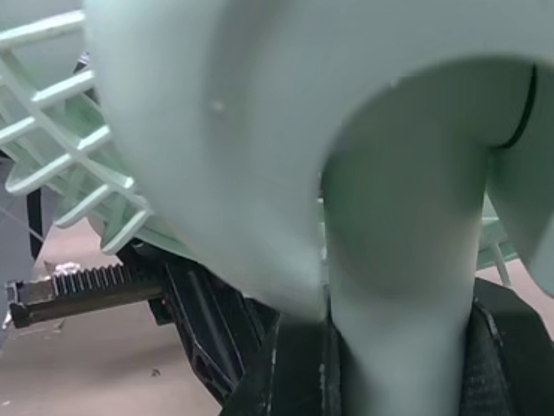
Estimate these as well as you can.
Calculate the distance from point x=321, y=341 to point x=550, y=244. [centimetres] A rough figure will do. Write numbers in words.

Three centimetres.

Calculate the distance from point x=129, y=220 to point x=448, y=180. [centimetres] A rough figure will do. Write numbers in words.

Five centimetres.

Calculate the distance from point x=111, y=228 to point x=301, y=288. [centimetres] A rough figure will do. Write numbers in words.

Four centimetres.

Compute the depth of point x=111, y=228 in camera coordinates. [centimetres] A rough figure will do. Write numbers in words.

Nine centimetres.

